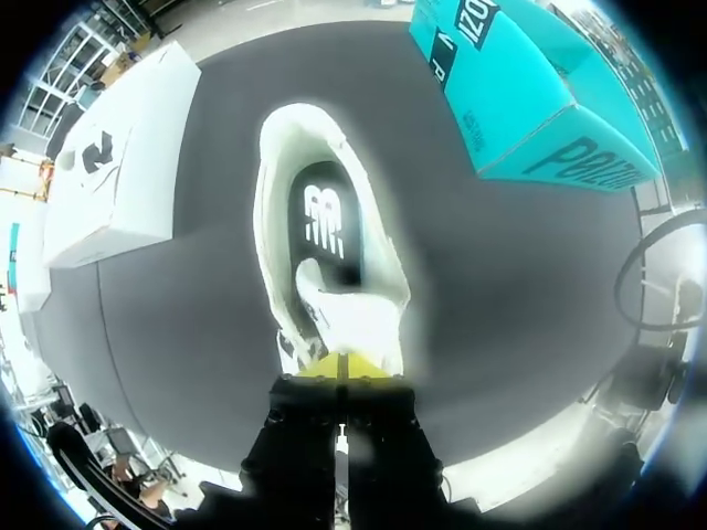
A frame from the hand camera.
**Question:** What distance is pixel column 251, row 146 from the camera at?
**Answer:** 223 mm

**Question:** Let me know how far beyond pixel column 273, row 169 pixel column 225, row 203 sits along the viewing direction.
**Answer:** 85 mm

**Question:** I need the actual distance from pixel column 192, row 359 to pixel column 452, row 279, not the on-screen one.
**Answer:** 312 mm

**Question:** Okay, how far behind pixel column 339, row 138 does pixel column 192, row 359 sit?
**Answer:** 99 mm

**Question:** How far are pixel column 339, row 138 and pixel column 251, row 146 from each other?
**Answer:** 153 mm

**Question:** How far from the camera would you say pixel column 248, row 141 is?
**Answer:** 223 mm

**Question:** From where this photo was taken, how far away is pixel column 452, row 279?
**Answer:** 217 mm

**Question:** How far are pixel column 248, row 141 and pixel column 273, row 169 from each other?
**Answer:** 133 mm

